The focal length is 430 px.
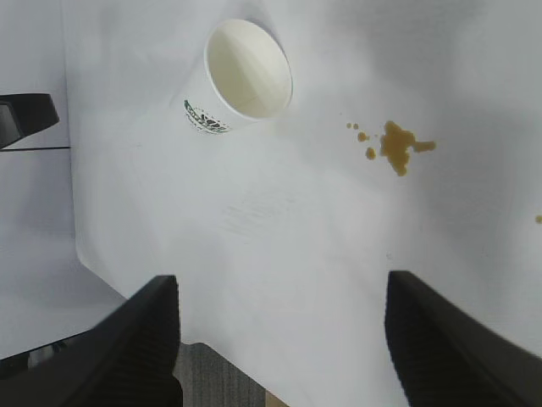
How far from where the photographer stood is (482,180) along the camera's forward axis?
268mm

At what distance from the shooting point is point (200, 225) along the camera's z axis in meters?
0.478

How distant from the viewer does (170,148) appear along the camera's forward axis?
50.7 cm

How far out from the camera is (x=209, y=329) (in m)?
0.479

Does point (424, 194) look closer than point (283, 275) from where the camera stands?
Yes

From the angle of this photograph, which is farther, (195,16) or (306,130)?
(195,16)

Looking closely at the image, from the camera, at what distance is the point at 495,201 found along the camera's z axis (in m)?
0.264

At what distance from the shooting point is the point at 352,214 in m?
0.338

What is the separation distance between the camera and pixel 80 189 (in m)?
0.717

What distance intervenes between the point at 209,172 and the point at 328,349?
0.212 meters

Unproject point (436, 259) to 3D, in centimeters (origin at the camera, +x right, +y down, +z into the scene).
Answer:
(11.0, 4.4, 29.5)

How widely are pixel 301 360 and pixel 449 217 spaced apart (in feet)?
0.623

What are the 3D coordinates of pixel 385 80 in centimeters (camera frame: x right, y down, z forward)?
(7.9, -7.9, 30.6)

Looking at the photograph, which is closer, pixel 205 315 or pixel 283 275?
pixel 283 275

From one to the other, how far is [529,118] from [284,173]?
0.638ft

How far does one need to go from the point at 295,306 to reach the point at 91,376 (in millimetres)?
327

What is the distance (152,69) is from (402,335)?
0.483 metres

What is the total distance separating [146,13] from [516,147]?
43.5 centimetres

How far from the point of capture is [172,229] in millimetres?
518

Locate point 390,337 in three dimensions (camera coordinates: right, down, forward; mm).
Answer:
(31, 38, 117)

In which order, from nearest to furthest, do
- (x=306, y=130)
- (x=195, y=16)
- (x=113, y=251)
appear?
1. (x=306, y=130)
2. (x=195, y=16)
3. (x=113, y=251)

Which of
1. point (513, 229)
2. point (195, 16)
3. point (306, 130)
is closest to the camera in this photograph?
point (513, 229)

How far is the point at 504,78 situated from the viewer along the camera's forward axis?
0.253 meters
